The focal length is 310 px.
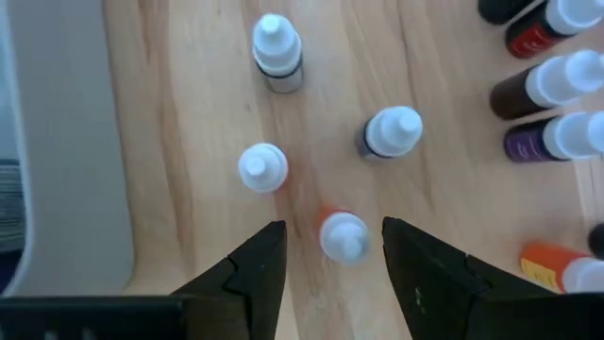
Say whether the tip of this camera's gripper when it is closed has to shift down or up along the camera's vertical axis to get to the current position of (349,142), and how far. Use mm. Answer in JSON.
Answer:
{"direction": "up", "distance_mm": 33}

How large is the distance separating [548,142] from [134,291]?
0.181 metres

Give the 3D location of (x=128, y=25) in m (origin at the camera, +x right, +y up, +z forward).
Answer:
(-0.080, 0.067, 0.137)

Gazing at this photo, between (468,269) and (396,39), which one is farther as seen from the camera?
(396,39)

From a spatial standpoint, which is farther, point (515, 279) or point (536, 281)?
point (536, 281)

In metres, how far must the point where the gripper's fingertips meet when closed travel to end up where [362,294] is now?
0.048

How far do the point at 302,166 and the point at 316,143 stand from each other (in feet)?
0.041

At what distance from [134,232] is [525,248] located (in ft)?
0.581

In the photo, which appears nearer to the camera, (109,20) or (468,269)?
(468,269)

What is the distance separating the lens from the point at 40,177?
0.300 ft

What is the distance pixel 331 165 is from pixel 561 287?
100mm

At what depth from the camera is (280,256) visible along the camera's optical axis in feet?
0.299

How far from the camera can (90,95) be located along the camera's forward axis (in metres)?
0.122

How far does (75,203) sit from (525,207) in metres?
0.182

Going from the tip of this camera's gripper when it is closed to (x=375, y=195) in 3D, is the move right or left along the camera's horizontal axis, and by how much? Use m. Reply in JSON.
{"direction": "right", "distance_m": 0.022}

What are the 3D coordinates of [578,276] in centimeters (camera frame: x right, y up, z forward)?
(10.0, -3.8, 11.1)

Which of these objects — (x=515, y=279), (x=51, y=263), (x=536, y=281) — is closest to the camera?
(x=515, y=279)

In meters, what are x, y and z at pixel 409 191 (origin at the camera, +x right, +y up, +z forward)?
(0.047, -0.008, 0.138)

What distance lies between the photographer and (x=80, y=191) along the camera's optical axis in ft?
0.352

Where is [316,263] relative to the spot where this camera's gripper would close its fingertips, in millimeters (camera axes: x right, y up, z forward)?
(-5, -22, 28)

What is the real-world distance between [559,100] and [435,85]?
0.151ft

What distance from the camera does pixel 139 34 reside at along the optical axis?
13.7 centimetres

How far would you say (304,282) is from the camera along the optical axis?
137 mm

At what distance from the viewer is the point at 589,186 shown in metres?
0.138

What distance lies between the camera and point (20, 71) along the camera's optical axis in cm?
9.0

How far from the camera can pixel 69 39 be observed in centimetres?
11.5

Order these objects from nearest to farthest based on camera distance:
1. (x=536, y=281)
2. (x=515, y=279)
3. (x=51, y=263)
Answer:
(x=515, y=279)
(x=51, y=263)
(x=536, y=281)
